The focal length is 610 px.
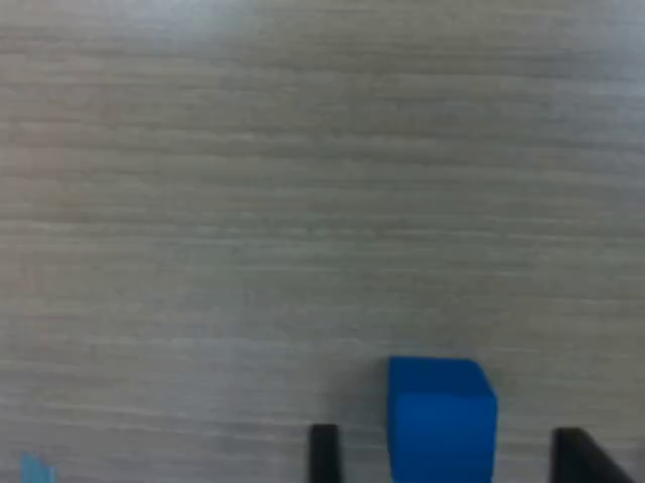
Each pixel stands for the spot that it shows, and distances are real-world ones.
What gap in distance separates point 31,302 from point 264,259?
69mm

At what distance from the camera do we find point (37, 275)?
179mm

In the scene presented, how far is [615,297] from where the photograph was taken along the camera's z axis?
0.18 m

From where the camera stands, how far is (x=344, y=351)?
181mm

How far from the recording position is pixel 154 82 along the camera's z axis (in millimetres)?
168

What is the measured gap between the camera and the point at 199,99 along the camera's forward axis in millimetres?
168

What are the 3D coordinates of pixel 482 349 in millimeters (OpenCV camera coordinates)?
(47, 31, 180)

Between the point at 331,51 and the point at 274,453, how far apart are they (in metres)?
0.12

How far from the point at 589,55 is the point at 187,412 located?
151 mm

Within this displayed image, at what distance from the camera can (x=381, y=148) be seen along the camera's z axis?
0.17m

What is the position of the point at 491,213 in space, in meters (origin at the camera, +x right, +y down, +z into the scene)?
(0.047, -0.008, 0.173)

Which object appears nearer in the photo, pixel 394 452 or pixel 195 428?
pixel 394 452

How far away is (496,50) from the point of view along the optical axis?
0.16 m

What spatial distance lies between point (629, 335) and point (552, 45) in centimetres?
8.5

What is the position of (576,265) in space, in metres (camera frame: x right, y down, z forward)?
(0.072, 0.006, 0.175)

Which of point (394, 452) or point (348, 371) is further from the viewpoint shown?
point (348, 371)

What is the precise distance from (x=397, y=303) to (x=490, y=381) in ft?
0.12

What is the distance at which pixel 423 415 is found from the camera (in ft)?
0.51

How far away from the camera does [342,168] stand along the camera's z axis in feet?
0.56
